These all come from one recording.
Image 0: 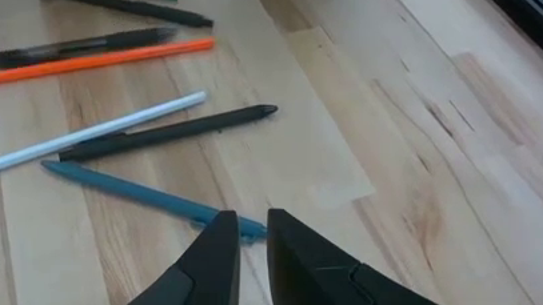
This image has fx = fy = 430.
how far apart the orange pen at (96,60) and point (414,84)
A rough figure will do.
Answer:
about 242mm
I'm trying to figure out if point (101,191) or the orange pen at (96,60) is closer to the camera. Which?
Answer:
point (101,191)
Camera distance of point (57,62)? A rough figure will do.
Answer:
about 280mm
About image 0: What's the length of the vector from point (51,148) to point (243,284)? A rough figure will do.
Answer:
about 140mm
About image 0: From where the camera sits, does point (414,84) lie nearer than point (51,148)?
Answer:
no
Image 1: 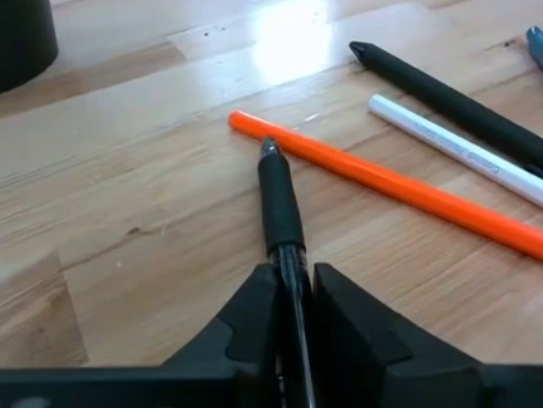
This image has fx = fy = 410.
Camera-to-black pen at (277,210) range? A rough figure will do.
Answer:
about 117mm
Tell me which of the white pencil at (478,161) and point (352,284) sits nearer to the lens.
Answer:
point (352,284)
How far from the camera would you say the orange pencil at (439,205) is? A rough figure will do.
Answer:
about 120mm
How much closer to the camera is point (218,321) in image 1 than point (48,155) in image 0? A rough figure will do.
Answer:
176mm
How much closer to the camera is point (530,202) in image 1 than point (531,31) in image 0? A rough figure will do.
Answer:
298mm
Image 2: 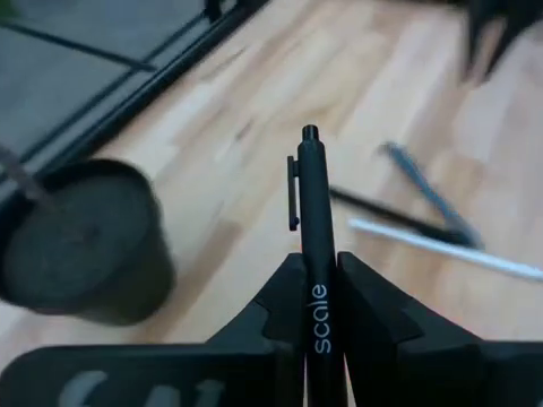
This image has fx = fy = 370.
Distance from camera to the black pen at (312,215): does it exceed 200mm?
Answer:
no
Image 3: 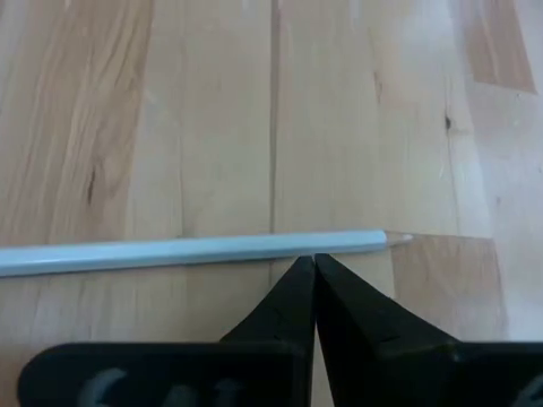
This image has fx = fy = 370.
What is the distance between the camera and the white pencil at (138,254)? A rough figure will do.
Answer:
about 105mm
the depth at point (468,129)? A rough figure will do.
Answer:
about 156mm
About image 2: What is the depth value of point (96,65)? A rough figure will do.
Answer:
about 2221mm
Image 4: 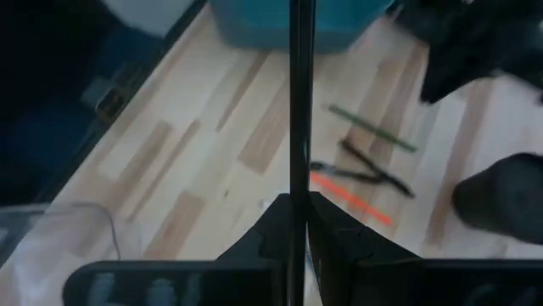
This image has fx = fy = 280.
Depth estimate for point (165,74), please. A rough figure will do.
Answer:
about 439mm
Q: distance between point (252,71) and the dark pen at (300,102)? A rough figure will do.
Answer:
about 391mm
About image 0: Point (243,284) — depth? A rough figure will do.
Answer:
about 237mm
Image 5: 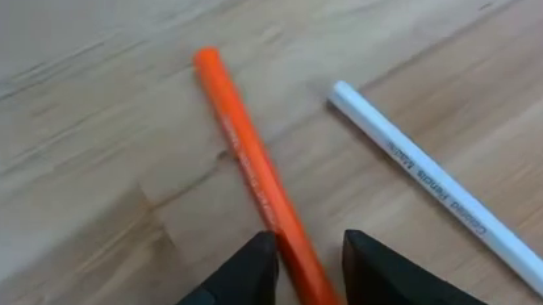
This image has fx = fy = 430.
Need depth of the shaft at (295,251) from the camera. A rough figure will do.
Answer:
about 108mm
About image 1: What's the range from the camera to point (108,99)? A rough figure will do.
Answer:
about 167mm
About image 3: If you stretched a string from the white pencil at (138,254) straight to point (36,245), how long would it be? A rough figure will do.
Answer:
about 26mm
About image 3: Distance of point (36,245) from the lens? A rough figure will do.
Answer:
about 99mm
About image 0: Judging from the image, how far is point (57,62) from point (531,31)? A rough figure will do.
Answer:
about 408mm
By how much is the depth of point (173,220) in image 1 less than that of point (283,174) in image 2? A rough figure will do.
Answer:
269mm
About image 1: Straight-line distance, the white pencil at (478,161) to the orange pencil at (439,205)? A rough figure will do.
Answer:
about 27mm
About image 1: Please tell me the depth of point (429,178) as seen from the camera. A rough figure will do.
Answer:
about 132mm
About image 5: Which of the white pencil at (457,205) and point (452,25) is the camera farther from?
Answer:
point (452,25)
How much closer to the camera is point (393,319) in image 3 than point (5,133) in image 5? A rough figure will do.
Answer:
50mm
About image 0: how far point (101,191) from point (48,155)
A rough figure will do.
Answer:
about 42mm
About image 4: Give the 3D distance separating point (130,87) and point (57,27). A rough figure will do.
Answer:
about 359mm
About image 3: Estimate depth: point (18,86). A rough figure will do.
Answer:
about 112mm
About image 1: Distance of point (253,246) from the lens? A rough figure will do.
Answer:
about 115mm
